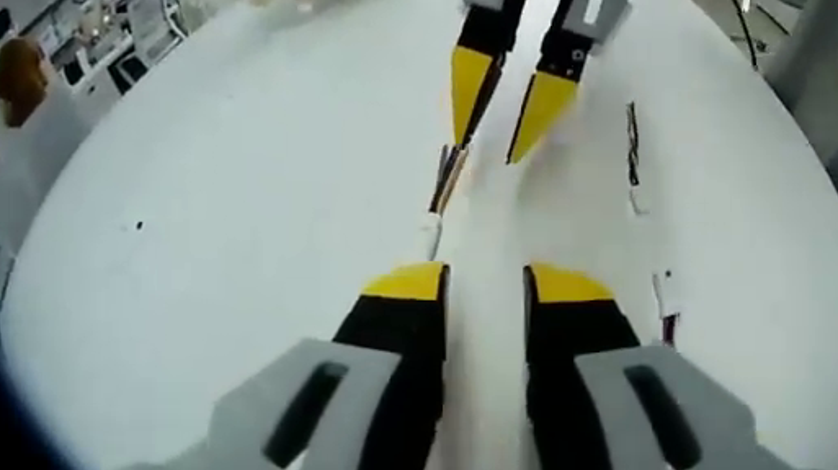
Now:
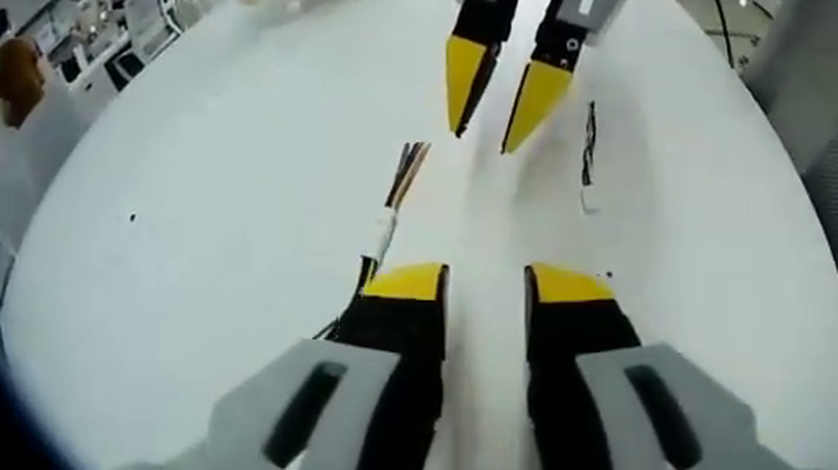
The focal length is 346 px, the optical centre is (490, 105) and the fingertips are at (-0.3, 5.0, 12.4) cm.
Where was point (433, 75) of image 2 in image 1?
[440, 85]
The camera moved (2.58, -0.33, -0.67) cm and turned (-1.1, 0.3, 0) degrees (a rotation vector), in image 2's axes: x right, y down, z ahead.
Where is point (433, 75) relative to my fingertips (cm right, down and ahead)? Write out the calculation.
Match in image 1: (440, 85)
Lens distortion: small
With the camera's turn undone = (440, 85) rotated by (1.1, -0.3, 0) degrees = (438, 78)
Parallax in x = 438 − 433 = 5 px, too small to triangulate
Depth ≈ 31.7 cm
Right of the camera = (x − centre x) × depth / focal length = (433 − 490) × 31.7 / 346 = -5.2 cm
Down from the camera = (y − centre y) × depth / focal length = (75 − 105) × 31.7 / 346 = -2.7 cm
From the fingertips = (right, down, depth) − fingertips = (-5.2, -2.7, 31.7) − (-0.3, 5.0, 12.4) = (-4.9, -7.7, 19.3) cm
Would closing now pinch that exact spot? no
